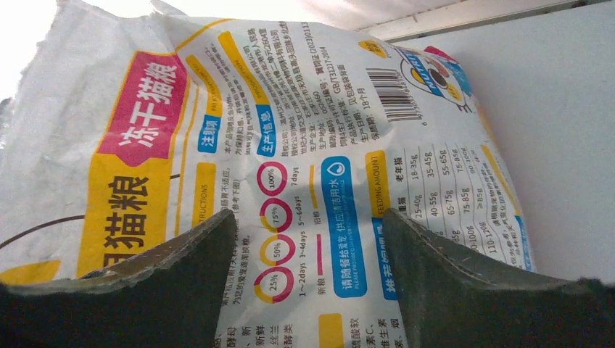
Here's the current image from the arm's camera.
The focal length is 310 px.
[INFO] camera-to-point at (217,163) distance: 14.4 centimetres.
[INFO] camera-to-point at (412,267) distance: 11.0 centimetres.
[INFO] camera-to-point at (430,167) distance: 14.5 centimetres.
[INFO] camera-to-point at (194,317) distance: 9.9 centimetres.
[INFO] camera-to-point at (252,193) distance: 14.3 centimetres.
